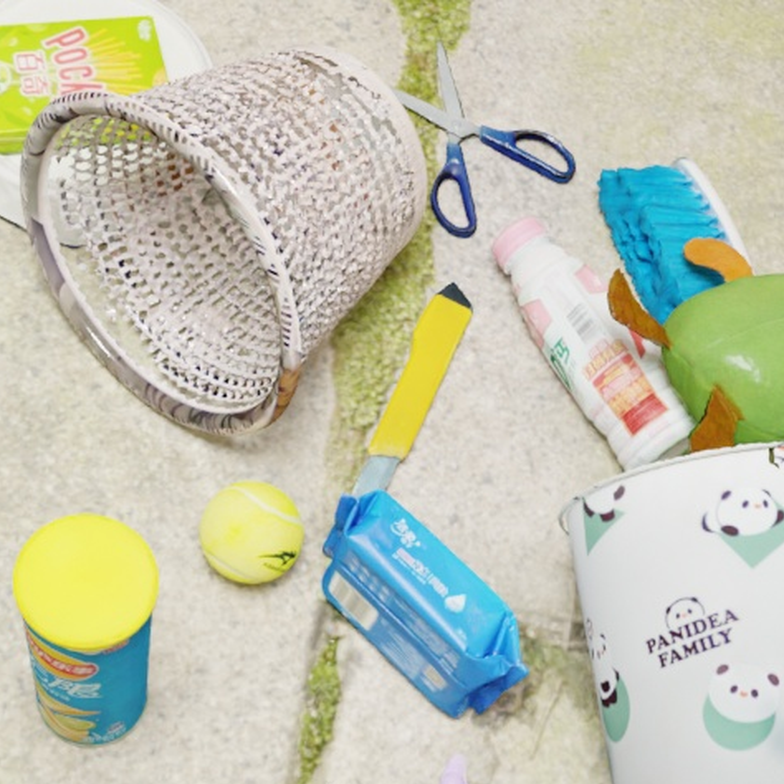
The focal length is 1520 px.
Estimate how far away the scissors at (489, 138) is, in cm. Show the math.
Opposite edges: (436, 52), (576, 170)
Real size parallel to the image plane: about 13.5 cm
Size in the image = sqrt((576 - 436)^2 + (170 - 52)^2) = 183 px
Distance from the camera = focal length * real size / size in the image = 1520 * 13.5 / 183 = 112.1 cm
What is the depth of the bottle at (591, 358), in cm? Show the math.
Opposite edges: (507, 227), (673, 455)
Real size parallel to the image plane: about 19.6 cm
Size in the image = sqrt((673 - 507)^2 + (455 - 227)^2) = 282 px
Distance from the camera = focal length * real size / size in the image = 1520 * 19.6 / 282 = 105.6 cm
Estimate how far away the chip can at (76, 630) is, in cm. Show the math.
Opposite edges: (85, 513), (85, 745)
Real size parallel to the image plane: about 12.9 cm
Size in the image = 745 - 513 = 232 px
Distance from the camera = focal length * real size / size in the image = 1520 * 12.9 / 232 = 84.5 cm
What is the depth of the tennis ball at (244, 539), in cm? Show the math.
Opposite edges: (198, 532), (304, 532)
Real size parallel to the image plane: about 6.7 cm
Size in the image = 304 - 198 = 106 px
Distance from the camera = focal length * real size / size in the image = 1520 * 6.7 / 106 = 96.1 cm
